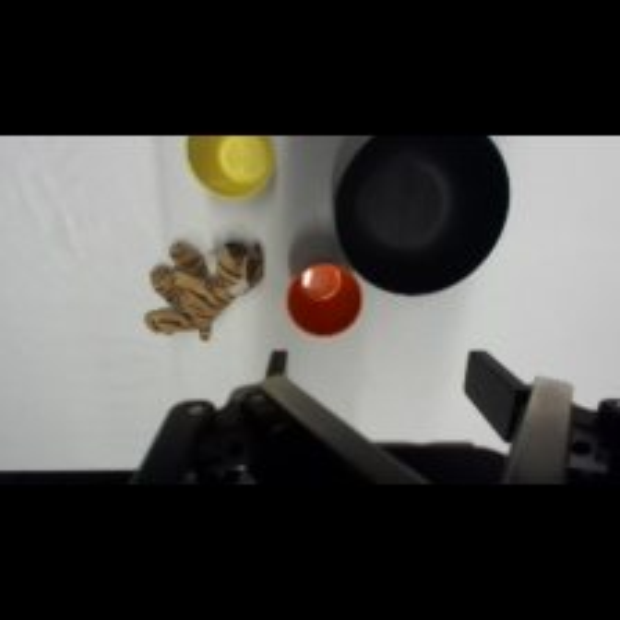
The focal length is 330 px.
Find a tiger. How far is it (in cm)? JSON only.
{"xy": [203, 286], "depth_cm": 35.5}
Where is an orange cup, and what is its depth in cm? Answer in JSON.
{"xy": [325, 300], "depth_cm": 42.4}
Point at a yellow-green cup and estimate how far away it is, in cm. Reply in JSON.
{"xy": [231, 161], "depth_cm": 36.9}
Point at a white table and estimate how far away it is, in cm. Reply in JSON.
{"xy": [84, 236], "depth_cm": 39.3}
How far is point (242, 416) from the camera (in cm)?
10.6
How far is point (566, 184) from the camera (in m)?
0.392
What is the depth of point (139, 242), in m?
0.398
